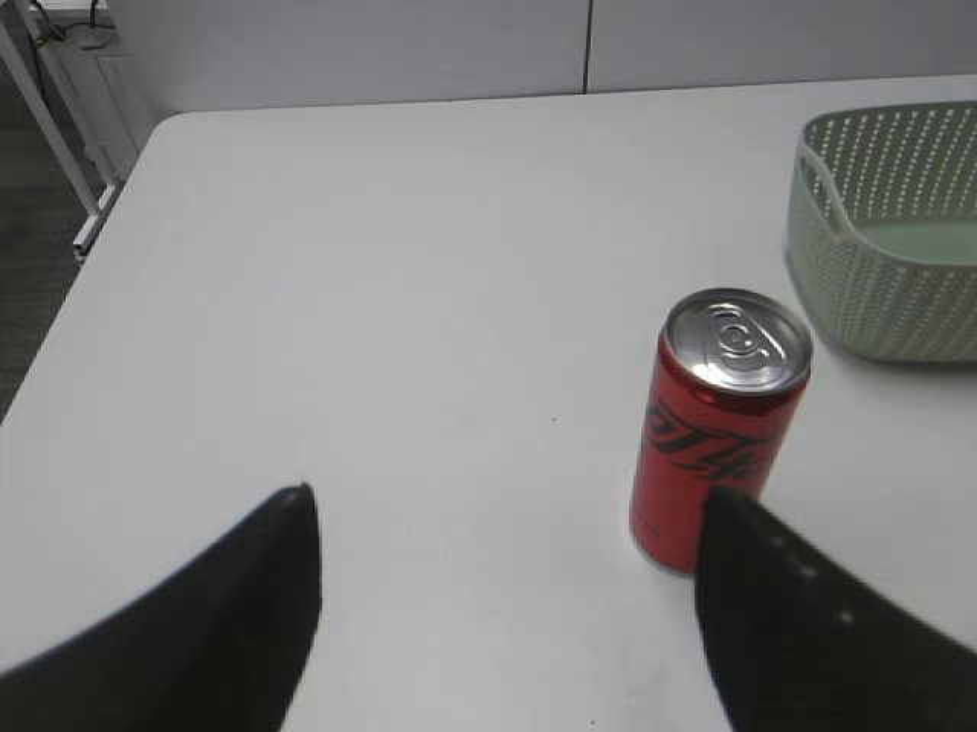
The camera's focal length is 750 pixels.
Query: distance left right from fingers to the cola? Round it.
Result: Right: 0.08 m
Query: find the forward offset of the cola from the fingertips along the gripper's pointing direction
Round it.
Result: Approximately 0.15 m
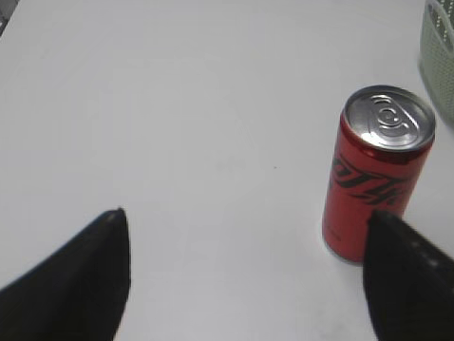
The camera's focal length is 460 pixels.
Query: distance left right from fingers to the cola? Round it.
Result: Right: 0.08 m
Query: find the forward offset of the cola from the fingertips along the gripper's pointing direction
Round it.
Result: Approximately 0.15 m
